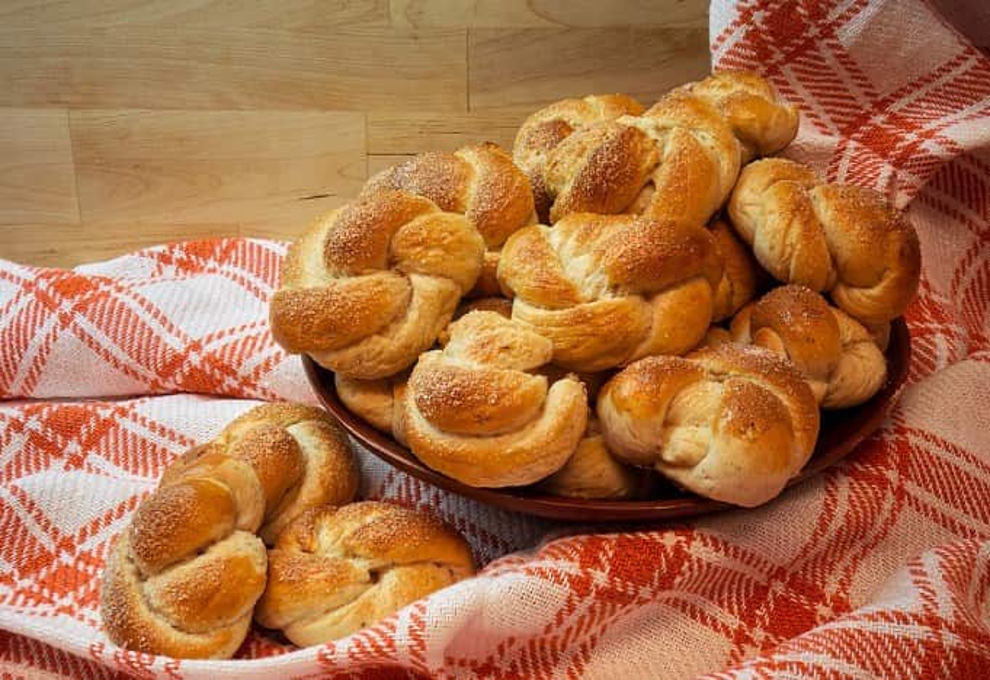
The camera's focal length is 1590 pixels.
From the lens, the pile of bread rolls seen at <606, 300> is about 75.1 cm away.
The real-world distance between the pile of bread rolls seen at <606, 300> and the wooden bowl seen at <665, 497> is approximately 10.0 cm.
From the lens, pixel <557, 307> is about 75.5 cm away.
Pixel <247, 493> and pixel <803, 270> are 29.7 cm apart.
